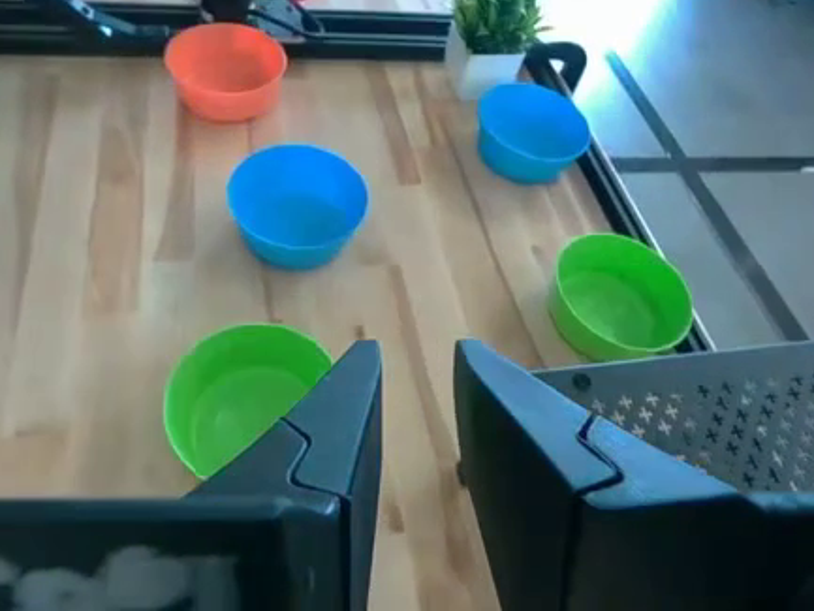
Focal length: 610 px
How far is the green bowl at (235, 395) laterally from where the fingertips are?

11.2 cm to the left

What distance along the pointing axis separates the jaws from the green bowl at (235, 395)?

29.0 cm

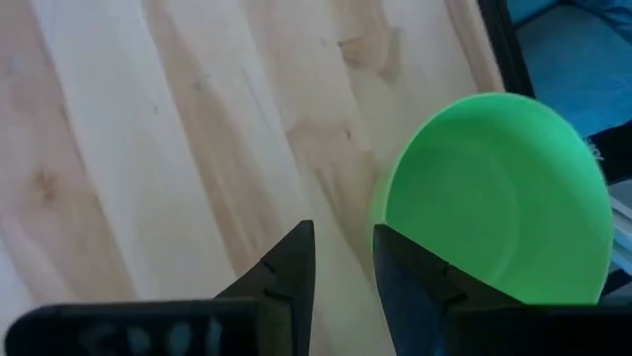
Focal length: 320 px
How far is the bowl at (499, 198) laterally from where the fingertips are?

9.6 cm to the right

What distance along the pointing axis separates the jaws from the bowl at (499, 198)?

7.7 cm

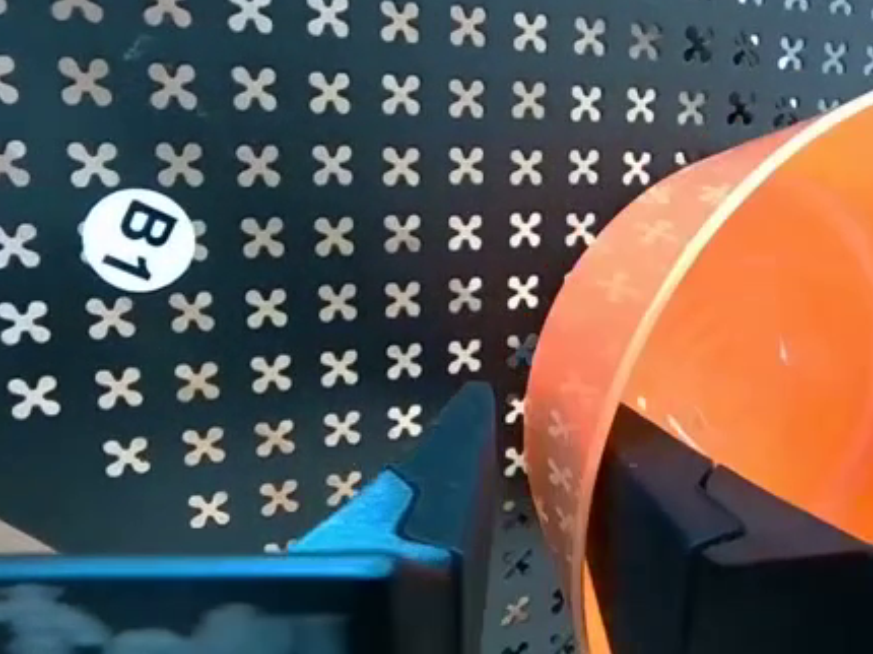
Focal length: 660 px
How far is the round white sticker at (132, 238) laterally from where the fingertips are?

6.2 cm to the left

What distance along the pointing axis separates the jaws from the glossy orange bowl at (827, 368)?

3.4 cm

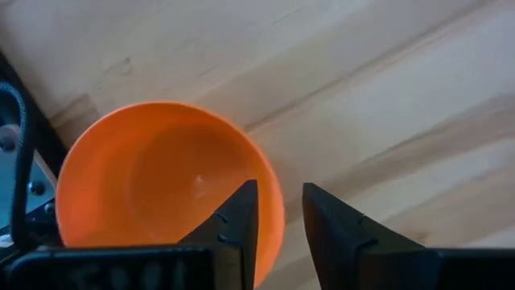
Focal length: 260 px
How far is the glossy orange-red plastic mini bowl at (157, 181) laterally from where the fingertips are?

7.7 cm to the left

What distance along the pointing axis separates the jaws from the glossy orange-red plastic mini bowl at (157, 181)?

5.6 cm

